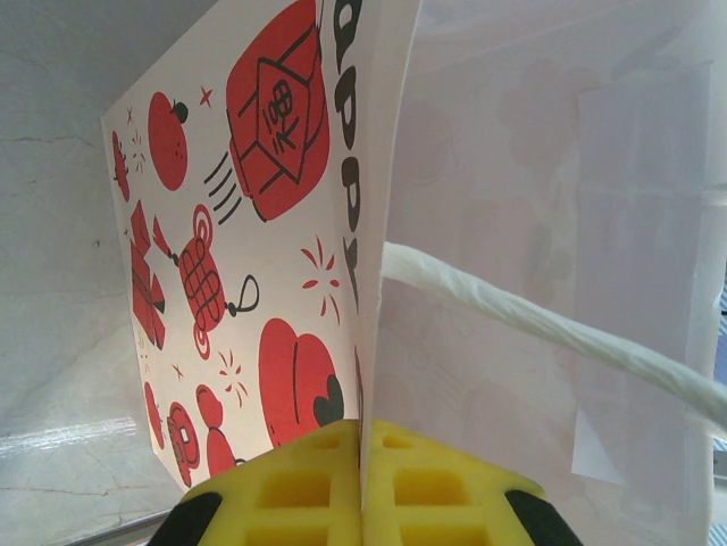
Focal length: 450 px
the surface at <60, 302> distance from the surface at <134, 503> (cm): 13.6
the surface at <82, 214> depth (cm): 25.1
the surface at <359, 469> range from camera (cm): 6.9
